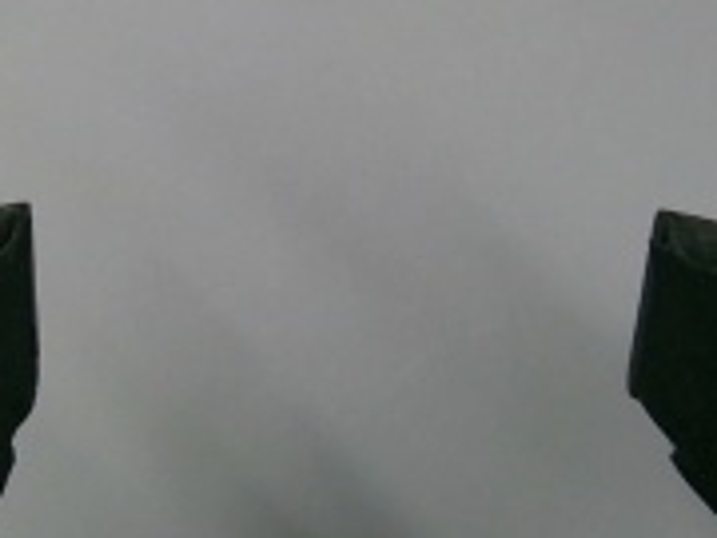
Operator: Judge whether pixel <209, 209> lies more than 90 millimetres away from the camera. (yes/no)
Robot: yes
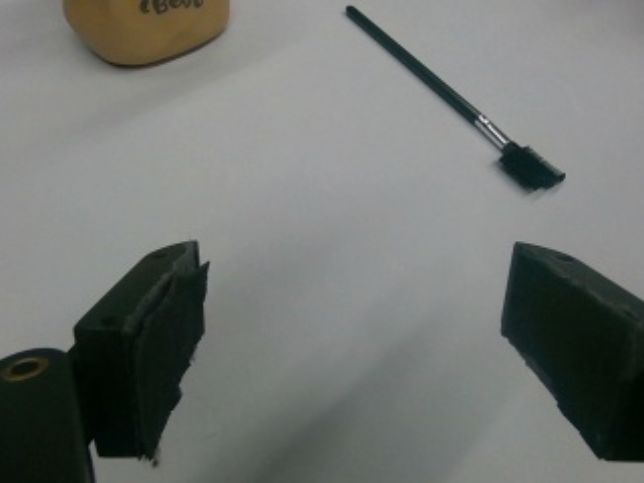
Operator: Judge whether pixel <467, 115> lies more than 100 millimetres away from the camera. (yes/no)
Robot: yes
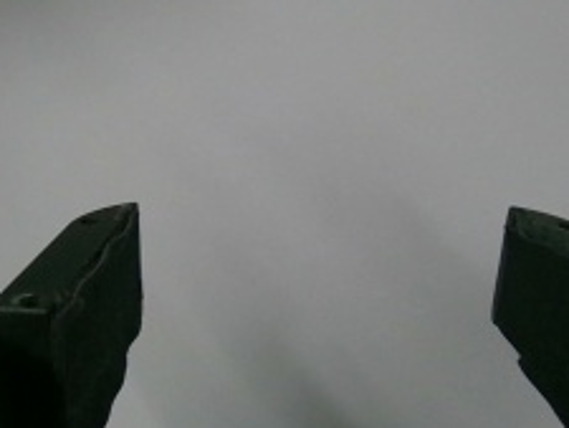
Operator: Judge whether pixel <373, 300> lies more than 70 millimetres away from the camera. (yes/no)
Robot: yes
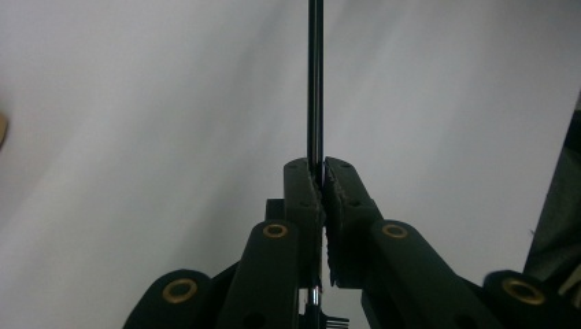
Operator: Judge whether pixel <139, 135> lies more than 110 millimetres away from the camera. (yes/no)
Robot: yes
